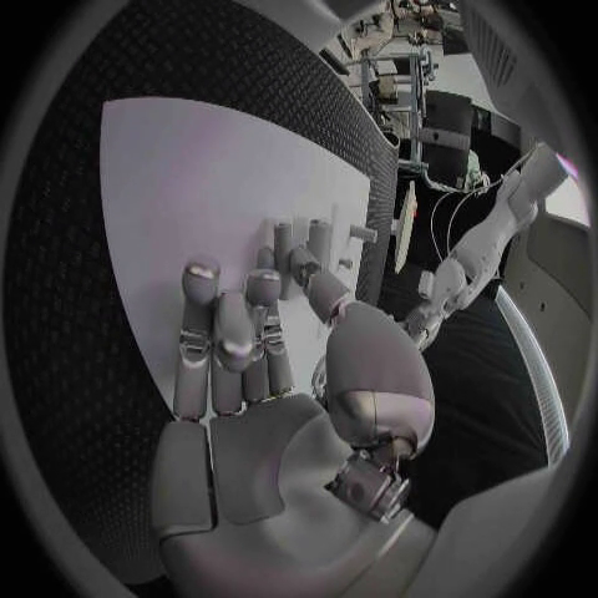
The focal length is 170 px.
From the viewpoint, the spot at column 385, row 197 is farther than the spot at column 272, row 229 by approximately 28.3 centimetres.
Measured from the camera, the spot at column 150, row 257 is 7.5 centimetres away.
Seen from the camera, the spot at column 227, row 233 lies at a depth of 11.1 centimetres.
